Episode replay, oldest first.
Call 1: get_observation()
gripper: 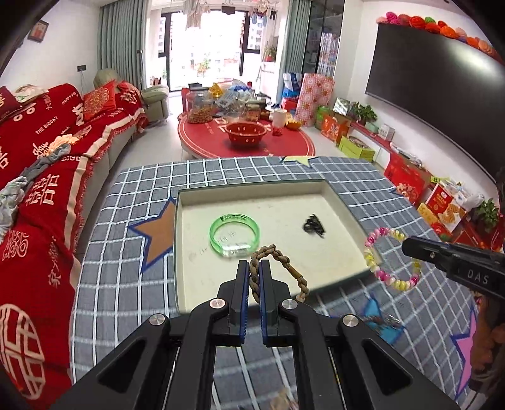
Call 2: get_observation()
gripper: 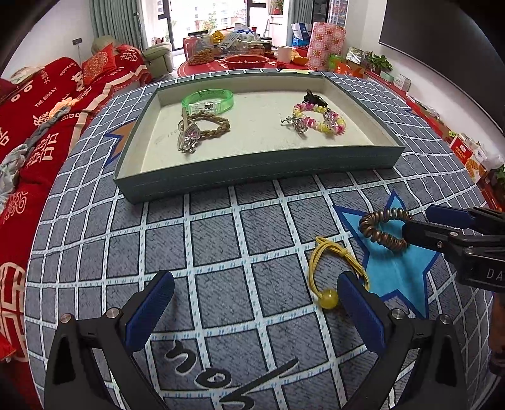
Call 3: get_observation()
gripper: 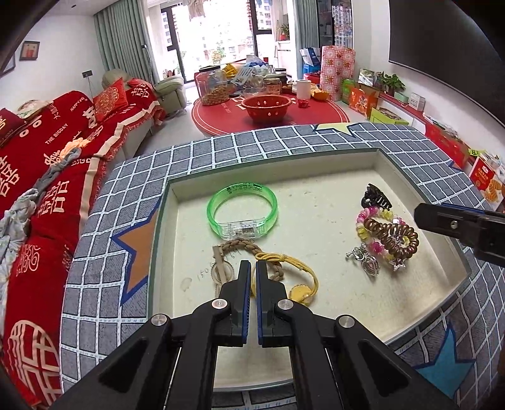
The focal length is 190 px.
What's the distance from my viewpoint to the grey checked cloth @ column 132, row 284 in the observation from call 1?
About 22.1 centimeters.

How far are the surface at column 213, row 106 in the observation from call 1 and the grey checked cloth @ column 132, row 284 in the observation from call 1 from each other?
Estimated: 119.7 centimeters.

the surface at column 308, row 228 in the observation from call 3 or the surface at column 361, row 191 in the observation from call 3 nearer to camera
That's the surface at column 308, row 228 in the observation from call 3.

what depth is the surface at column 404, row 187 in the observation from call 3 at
19.3 centimeters or so.

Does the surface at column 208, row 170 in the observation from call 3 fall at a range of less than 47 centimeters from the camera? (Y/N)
Y

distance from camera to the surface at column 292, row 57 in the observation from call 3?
About 250.0 centimeters from the camera.

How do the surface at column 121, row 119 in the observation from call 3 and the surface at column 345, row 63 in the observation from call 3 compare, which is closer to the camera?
the surface at column 121, row 119 in the observation from call 3

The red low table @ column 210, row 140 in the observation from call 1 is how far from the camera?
82.6 centimeters.

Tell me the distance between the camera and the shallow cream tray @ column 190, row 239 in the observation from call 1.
It's roughly 28.4 centimeters from the lens.

